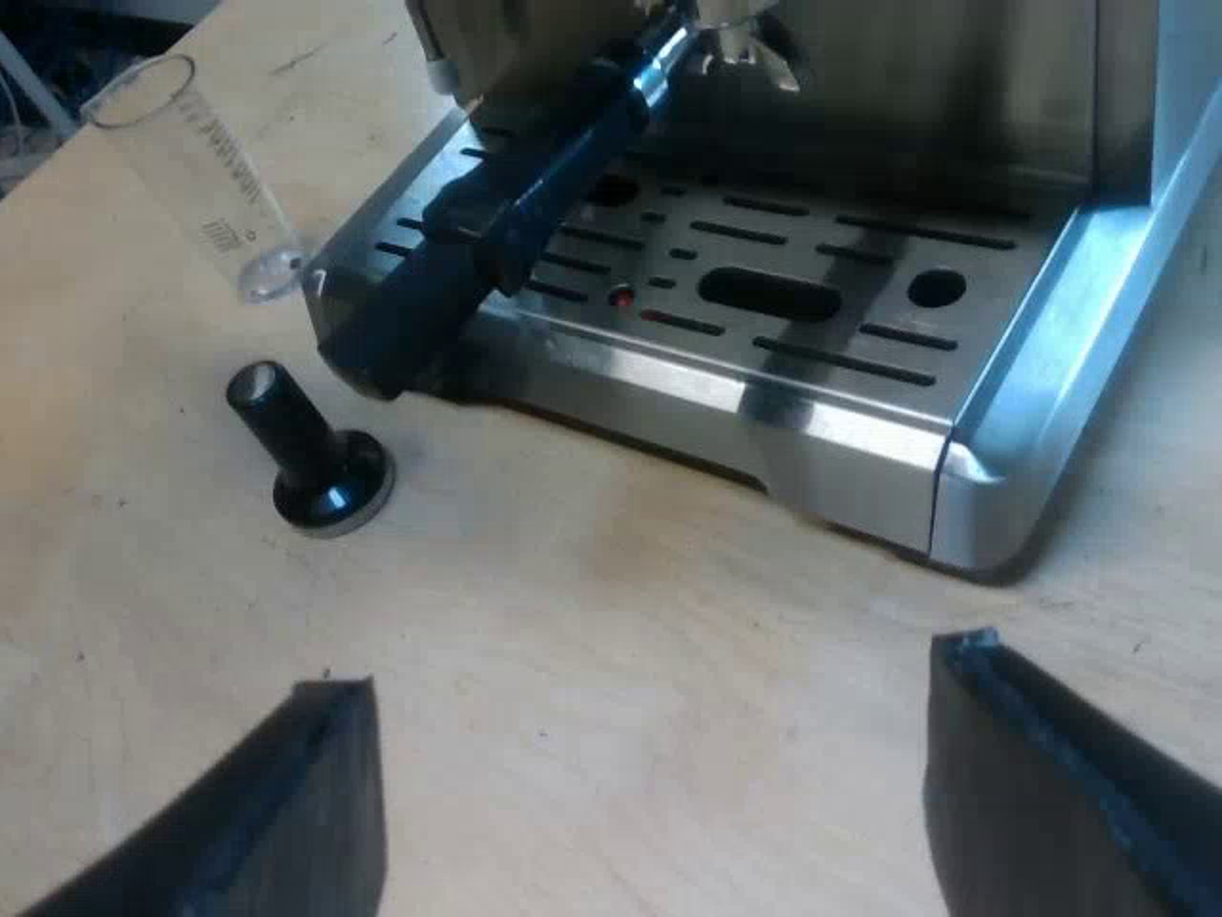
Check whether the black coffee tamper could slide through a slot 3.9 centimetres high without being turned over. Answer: no
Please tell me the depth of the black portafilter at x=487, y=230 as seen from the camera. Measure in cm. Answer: Its depth is about 31.1 centimetres.
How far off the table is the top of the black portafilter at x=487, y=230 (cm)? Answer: Its top is 16.4 centimetres up.
